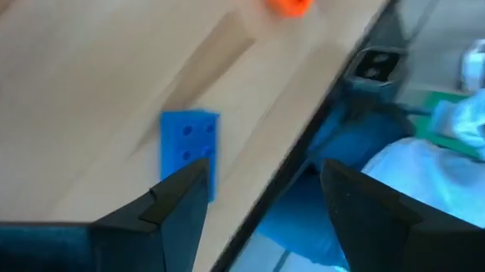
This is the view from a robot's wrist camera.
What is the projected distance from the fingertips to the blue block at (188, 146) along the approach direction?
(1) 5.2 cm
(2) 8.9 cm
1
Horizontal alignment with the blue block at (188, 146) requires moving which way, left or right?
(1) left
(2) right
1
